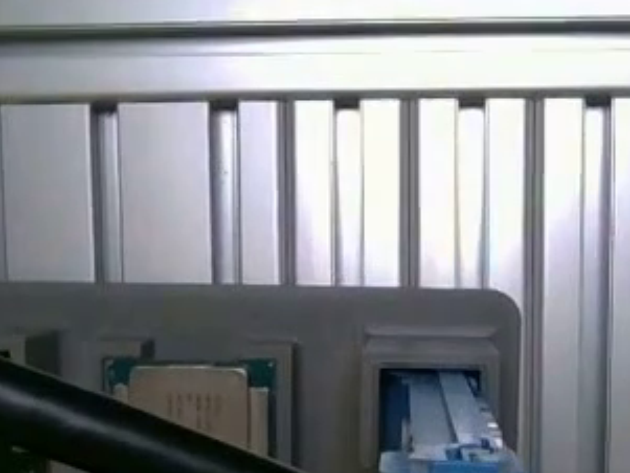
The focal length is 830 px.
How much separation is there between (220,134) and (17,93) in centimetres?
6.8

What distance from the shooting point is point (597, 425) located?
0.258m

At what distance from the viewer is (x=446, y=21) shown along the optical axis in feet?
0.879

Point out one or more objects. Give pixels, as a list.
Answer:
- black cable (107,421)

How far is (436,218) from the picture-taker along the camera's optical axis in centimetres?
26.7

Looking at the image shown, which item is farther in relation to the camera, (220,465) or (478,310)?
(478,310)

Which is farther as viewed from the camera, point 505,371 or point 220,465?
point 505,371

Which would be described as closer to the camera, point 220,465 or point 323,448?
point 220,465

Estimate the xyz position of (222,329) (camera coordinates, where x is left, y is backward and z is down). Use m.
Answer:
(0.029, -0.266, 0.030)

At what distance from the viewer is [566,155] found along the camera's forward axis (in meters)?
0.262

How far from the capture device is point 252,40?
0.278m

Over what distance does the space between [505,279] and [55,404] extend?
20.7cm

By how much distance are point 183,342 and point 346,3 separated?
0.121 metres

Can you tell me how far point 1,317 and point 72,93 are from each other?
3.02 inches

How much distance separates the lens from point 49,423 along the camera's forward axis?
0.238 feet

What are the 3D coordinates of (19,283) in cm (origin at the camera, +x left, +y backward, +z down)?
(9.6, -27.8, 1.6)

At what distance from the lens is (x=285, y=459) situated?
0.834 ft

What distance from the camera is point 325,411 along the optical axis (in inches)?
10.28
